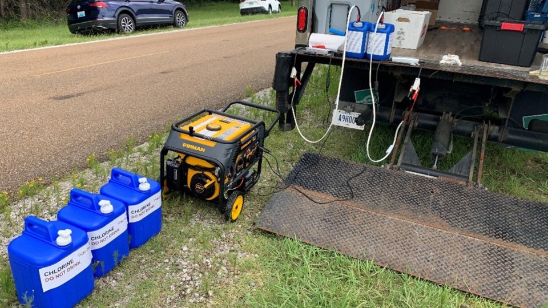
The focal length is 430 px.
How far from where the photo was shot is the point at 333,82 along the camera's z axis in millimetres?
7219

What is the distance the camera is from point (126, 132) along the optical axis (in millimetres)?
5586

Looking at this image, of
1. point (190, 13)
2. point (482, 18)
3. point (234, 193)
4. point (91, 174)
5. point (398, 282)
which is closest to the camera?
point (398, 282)

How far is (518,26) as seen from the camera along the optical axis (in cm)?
380

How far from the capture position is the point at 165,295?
2.74m

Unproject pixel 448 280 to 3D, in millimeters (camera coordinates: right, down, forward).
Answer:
(1194, 867, 2904)

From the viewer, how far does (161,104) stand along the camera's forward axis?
6844 millimetres

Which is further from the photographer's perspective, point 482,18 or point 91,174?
point 482,18

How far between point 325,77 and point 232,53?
15.3ft

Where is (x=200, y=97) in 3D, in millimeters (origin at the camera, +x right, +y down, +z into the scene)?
(-1258, -964, 7301)

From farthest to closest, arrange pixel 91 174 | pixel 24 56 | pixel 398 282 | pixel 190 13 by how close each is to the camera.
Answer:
pixel 190 13
pixel 24 56
pixel 91 174
pixel 398 282

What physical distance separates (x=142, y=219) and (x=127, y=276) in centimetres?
40

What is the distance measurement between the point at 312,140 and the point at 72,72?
5.99 m

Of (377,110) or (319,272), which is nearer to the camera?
(319,272)

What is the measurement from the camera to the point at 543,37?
509 centimetres

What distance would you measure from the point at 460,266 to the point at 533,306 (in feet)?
1.57

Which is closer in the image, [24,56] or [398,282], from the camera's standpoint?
[398,282]

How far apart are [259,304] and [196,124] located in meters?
1.58

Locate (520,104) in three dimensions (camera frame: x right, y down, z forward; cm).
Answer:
(244, -49, 422)

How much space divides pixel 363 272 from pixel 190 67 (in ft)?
25.3

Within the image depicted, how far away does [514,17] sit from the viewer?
6.84 metres

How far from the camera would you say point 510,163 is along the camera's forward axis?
495 centimetres

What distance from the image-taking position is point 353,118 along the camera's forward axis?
4227 millimetres
